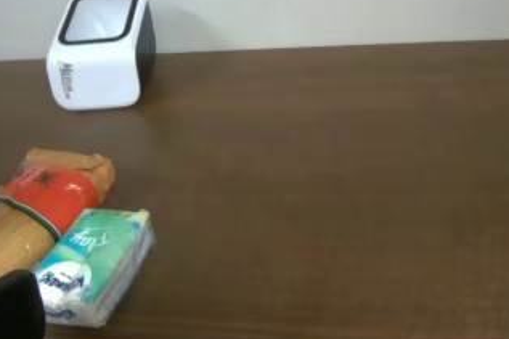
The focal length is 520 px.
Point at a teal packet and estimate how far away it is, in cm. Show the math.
Location: (85, 272)
Endpoints: (52, 322), (125, 212)
Apparent size = √((125 - 52)² + (322 - 212)²) = 132 px
True size ≈ 7.5 cm
Depth = focal length · true size / apparent size = 520 · 7.5 / 132 = 29.5 cm
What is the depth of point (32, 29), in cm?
65.4
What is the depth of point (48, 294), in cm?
29.1
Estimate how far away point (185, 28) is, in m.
0.637
